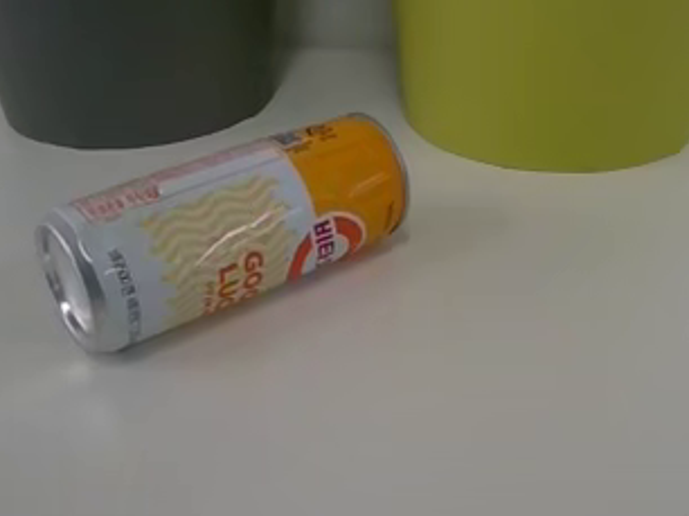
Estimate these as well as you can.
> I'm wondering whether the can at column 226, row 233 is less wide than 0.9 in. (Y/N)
N
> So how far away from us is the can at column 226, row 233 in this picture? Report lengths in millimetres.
approx. 305 mm
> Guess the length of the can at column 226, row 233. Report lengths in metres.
approx. 0.137 m
